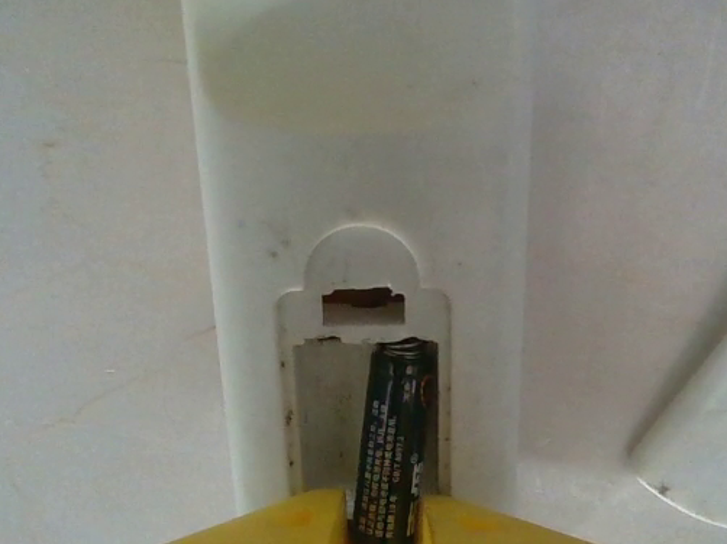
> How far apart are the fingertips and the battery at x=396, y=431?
That's about 2.0 cm.
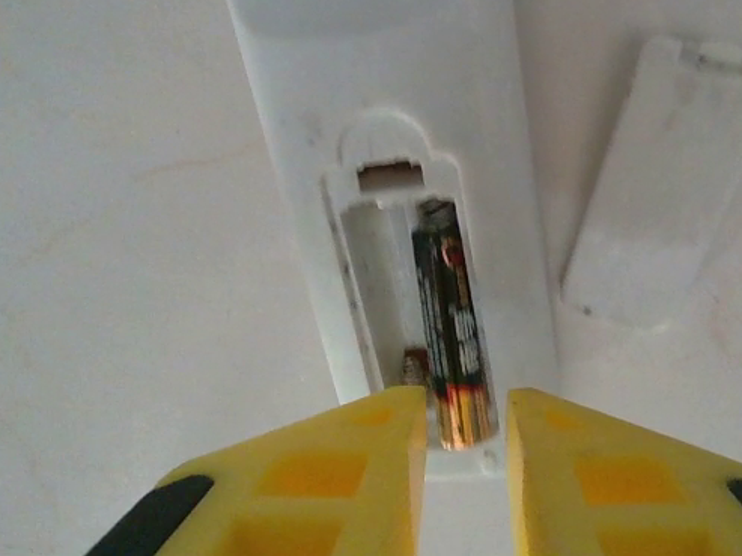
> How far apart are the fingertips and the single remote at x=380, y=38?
That's about 6.2 cm.
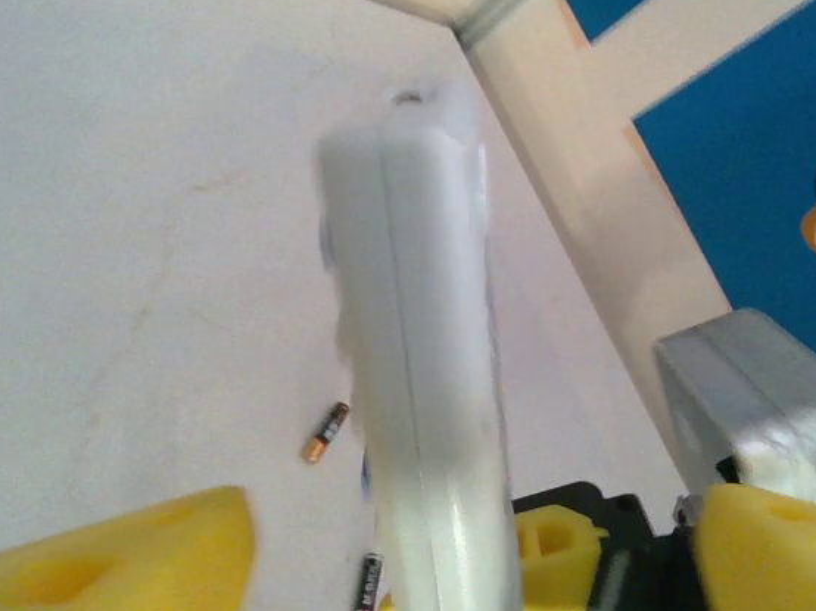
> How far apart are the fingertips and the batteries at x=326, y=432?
That's about 27.5 cm.
